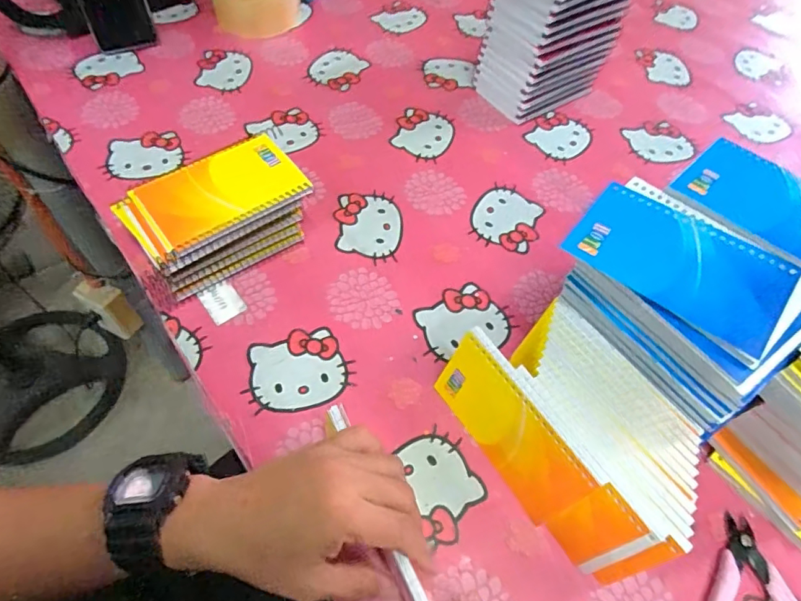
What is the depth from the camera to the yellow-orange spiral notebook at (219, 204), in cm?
43.7
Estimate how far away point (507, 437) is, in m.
0.358
